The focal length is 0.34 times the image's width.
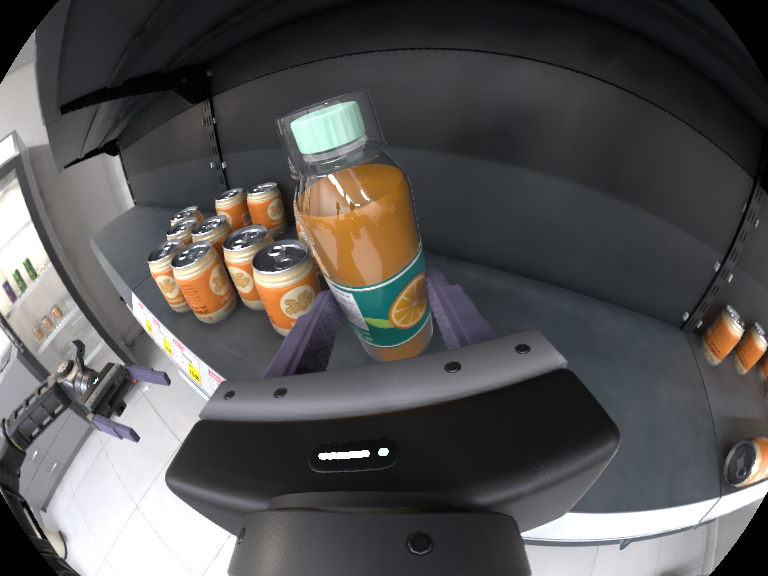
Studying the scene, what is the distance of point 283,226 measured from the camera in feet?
1.509

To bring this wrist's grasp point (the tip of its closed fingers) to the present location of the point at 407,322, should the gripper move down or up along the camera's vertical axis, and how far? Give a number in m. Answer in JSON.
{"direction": "down", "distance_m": 0.019}

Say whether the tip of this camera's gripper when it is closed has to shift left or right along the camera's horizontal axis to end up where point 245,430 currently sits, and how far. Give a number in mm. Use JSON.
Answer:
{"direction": "left", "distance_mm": 34}

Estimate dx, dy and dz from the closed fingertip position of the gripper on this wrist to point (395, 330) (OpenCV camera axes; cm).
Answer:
(1.0, 2.4, -0.9)

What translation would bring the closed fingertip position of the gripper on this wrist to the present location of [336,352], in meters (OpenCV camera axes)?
(-0.047, 0.062, 0.078)

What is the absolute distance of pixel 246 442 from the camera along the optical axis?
51 mm

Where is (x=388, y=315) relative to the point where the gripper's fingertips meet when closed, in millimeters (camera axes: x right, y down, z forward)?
(5, 12, -22)

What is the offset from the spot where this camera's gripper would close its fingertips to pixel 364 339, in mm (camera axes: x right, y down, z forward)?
(-13, 34, 11)

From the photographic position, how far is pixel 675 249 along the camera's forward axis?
0.664ft

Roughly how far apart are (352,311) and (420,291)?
0.046 meters

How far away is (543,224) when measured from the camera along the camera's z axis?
29.7cm

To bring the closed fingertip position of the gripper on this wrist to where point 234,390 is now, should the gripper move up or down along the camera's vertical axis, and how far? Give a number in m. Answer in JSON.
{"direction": "down", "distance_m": 0.029}

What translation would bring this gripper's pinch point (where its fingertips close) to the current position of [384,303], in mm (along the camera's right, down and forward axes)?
(2, 4, -31)

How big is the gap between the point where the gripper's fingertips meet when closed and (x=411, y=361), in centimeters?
11.5

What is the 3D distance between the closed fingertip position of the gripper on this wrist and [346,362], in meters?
0.104

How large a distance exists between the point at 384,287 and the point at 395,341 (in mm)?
57

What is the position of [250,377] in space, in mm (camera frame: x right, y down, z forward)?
(-138, 92, 236)

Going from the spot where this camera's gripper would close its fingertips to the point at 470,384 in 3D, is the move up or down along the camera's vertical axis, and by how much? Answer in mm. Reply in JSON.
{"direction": "down", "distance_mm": 19}

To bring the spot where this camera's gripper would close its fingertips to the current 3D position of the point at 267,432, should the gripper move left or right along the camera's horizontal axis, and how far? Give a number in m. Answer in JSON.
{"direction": "left", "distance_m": 0.027}

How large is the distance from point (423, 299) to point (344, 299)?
55 mm
